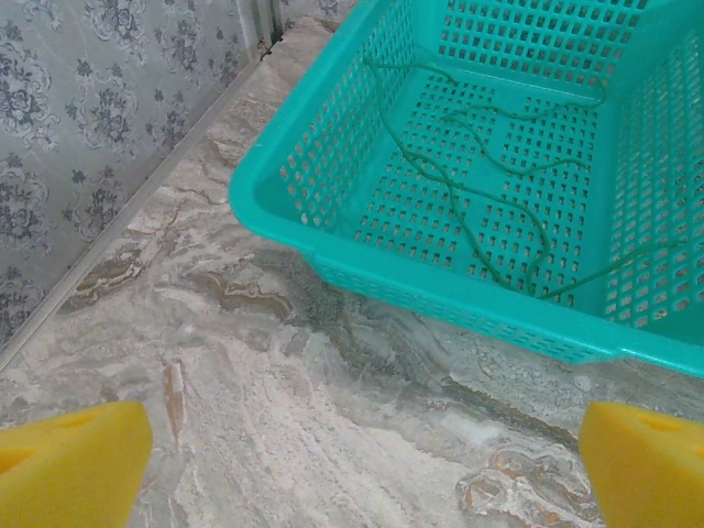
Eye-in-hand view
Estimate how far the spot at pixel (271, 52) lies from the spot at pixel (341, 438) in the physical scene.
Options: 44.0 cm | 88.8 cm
44.0 cm
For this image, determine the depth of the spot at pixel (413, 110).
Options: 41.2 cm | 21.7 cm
41.2 cm
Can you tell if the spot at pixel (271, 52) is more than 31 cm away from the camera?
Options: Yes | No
Yes
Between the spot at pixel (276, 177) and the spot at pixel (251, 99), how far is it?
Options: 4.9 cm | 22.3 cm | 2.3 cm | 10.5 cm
22.3 cm
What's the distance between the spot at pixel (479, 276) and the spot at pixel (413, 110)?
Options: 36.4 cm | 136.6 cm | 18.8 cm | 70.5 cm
18.8 cm
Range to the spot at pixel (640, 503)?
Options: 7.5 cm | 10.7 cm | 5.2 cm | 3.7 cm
7.5 cm
